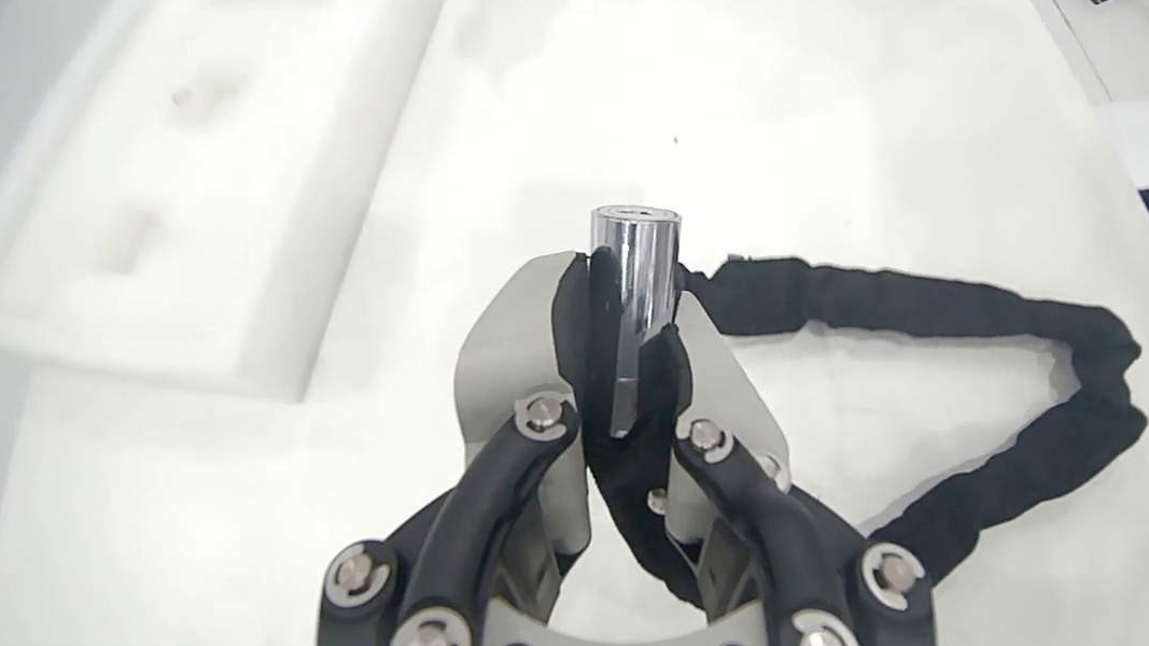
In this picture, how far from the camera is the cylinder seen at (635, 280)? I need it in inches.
4.4 in

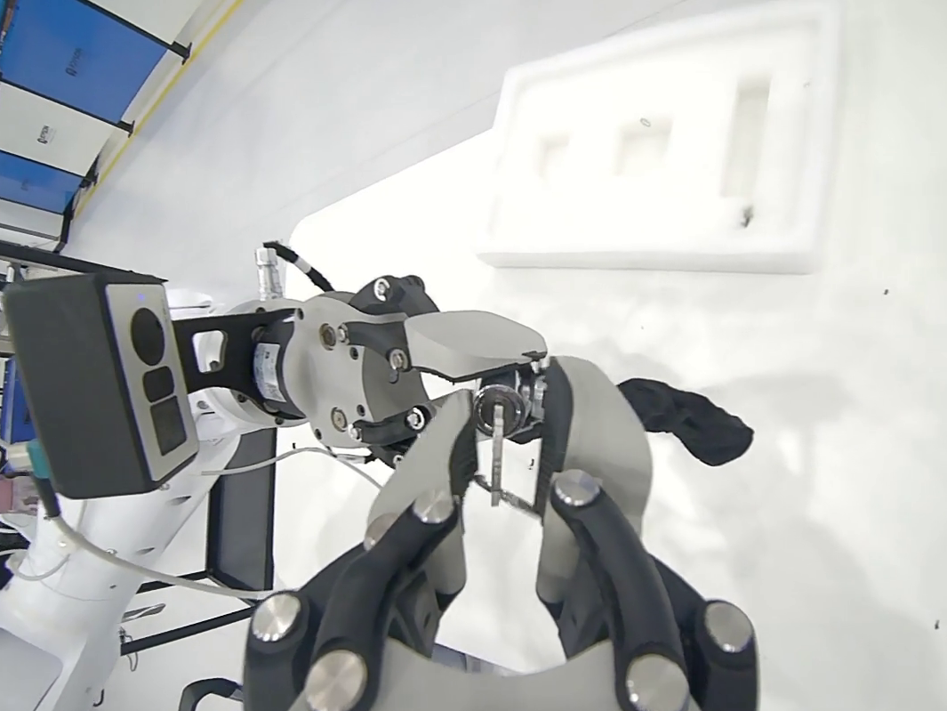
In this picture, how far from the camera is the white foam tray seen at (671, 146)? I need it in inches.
13.9 in

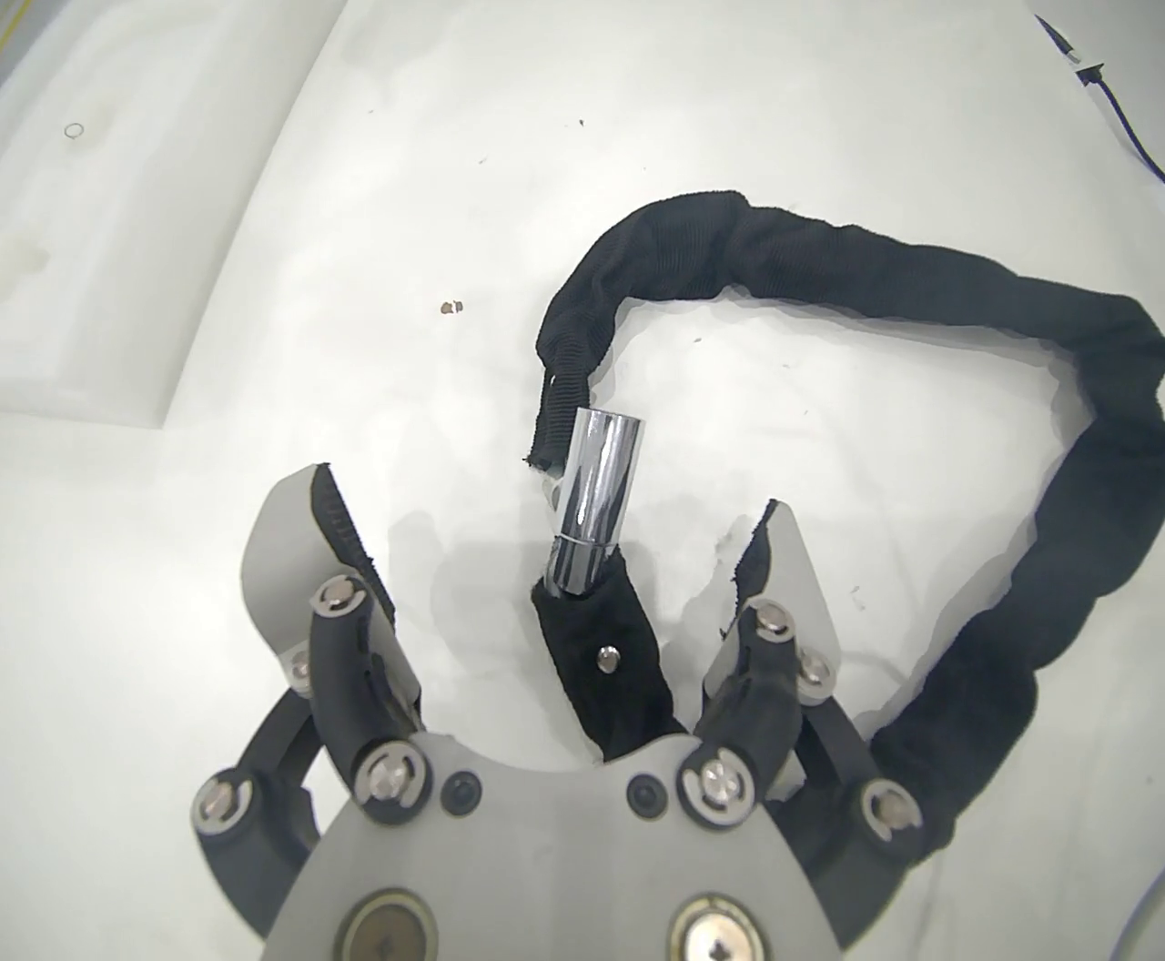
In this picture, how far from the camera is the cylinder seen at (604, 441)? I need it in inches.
4.3 in

